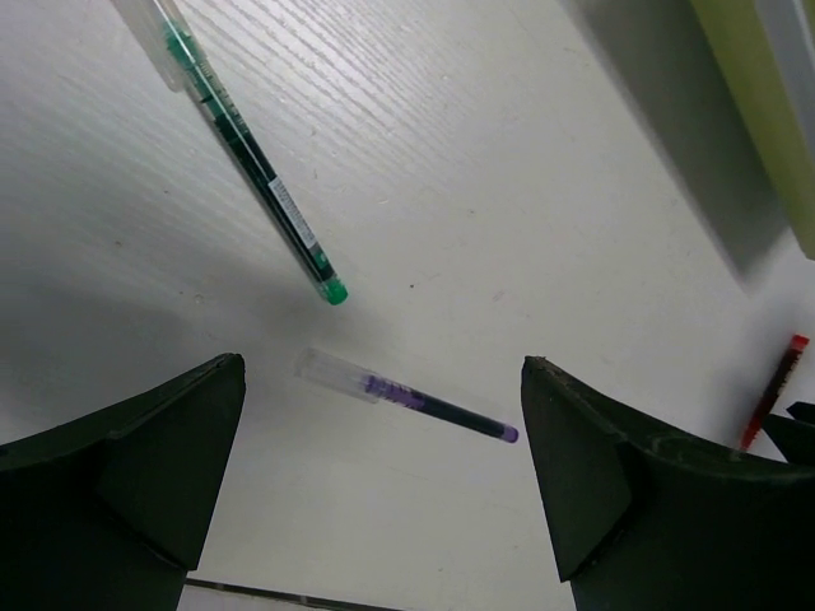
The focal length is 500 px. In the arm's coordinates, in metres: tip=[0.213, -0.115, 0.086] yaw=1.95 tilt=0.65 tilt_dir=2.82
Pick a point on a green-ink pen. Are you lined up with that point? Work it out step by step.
Green-ink pen: pixel (157, 22)
Spot straight below the gripper: (308, 287)
Offset right in the picture ≈ -0.042 m
Offset up in the picture ≈ 0.097 m
Picture right, in the arm's axes = (cos(yaw), sin(yaw)) = (cos(1.95), sin(1.95)) = (-0.370, 0.929)
Picture up, in the arm's axes = (-sin(yaw), cos(yaw)) = (-0.929, -0.370)
Move = offset right × picture right + offset up × picture up = -0.042 × (-0.370, 0.929) + 0.097 × (-0.929, -0.370) = (-0.075, -0.075) m
Target = tip + move = (0.213, -0.115) + (-0.075, -0.075) = (0.138, -0.190) m
Length of the move = √((-0.075)² + (-0.075)²) = 0.106 m
Lined up (within 0.02 m)? 0.106 ≥ 0.02, so no
